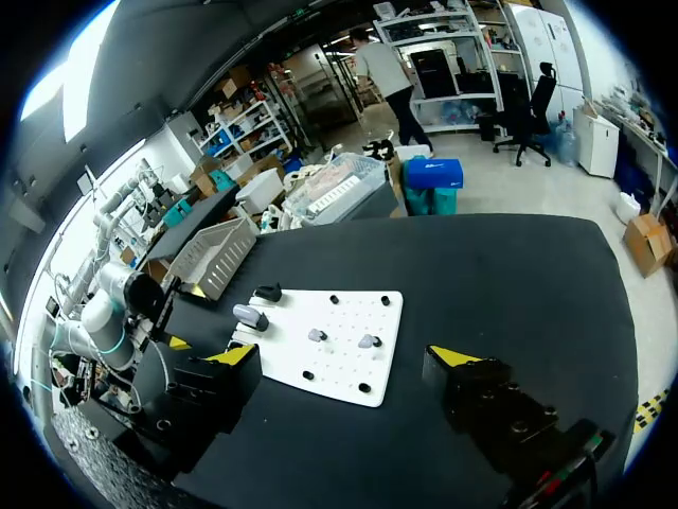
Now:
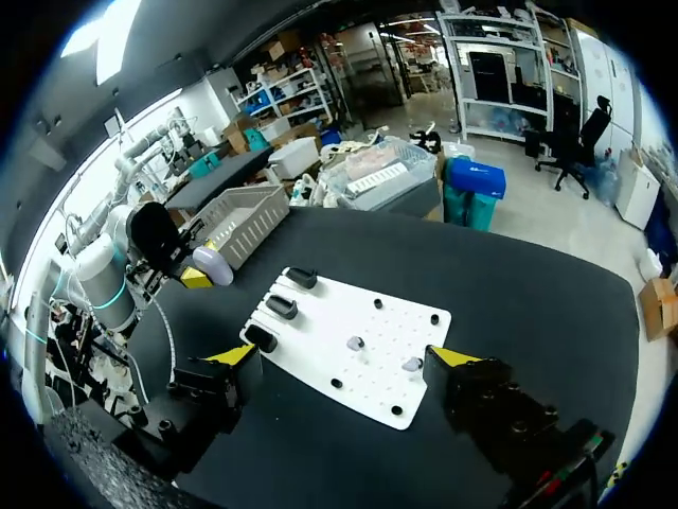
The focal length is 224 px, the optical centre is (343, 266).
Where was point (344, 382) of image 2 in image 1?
[315, 373]
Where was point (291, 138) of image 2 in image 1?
[255, 173]
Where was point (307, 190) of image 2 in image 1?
[274, 220]
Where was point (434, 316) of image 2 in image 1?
[384, 297]
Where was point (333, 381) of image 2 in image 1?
[304, 373]
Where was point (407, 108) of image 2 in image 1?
[362, 122]
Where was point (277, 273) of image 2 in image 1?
[249, 295]
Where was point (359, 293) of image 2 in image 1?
[318, 294]
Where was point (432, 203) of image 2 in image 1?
[390, 206]
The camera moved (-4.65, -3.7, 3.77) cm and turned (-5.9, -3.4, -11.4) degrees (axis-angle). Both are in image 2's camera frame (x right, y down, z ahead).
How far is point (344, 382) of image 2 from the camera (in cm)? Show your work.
Match in image 1: (315, 373)
Lens distortion: too large to triangulate
Estimated depth: about 24.8 cm
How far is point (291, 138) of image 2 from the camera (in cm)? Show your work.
Match in image 1: (255, 173)
Lens distortion: too large to triangulate
Estimated depth: about 240.7 cm
